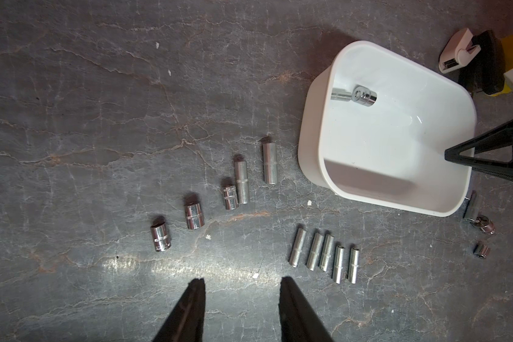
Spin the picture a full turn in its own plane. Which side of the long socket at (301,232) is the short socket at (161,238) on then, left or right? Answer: left
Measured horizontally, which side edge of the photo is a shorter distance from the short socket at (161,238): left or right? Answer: left
